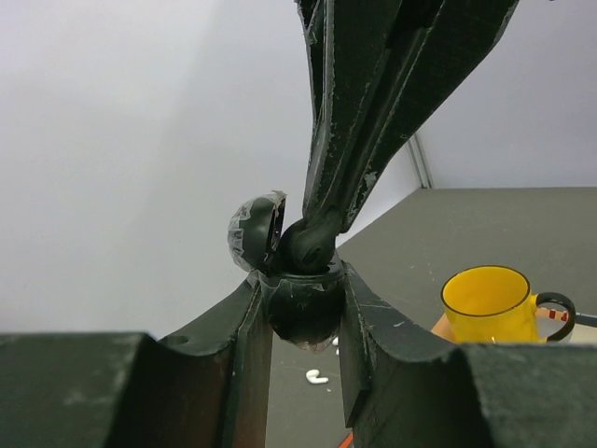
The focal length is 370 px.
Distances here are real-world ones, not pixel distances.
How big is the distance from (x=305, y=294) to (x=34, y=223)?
0.624m

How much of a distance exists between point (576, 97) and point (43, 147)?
91.2cm

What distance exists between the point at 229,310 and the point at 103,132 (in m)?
0.626

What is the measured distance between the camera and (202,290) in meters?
0.714

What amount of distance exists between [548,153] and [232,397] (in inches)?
33.85

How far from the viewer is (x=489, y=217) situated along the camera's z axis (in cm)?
69.9

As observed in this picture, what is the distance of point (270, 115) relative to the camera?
2.521ft

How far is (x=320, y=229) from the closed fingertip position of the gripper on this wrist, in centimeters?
4.1

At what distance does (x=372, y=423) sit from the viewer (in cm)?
6.6

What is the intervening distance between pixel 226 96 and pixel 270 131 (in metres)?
0.113

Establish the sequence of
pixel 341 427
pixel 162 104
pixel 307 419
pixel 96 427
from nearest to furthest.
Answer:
1. pixel 96 427
2. pixel 341 427
3. pixel 307 419
4. pixel 162 104

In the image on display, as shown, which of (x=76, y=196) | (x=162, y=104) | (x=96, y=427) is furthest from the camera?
(x=162, y=104)

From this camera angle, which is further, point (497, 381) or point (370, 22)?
point (370, 22)

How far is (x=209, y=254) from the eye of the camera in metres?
0.717

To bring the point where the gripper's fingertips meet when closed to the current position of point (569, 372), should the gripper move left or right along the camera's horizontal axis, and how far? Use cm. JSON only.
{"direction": "right", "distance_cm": 2.2}

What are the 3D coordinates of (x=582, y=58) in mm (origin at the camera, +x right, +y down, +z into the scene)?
(481, -286, 621)

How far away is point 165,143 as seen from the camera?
660mm

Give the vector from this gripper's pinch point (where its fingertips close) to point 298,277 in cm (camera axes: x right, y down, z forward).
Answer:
(-0.2, -0.4, -4.3)

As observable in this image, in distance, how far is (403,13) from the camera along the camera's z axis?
96 millimetres

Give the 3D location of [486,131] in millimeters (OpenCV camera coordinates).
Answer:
(414, -211, 816)

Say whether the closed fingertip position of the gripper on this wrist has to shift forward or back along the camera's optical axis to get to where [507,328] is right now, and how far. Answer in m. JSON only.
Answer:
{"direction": "forward", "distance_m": 0.205}

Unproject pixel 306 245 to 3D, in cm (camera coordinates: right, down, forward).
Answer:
(0.1, 0.6, 11.0)

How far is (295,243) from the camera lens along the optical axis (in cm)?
11.1

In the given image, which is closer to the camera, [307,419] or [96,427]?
[96,427]

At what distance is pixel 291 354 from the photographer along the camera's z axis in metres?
0.558

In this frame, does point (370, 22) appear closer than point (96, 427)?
No

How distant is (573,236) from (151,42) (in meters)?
0.760
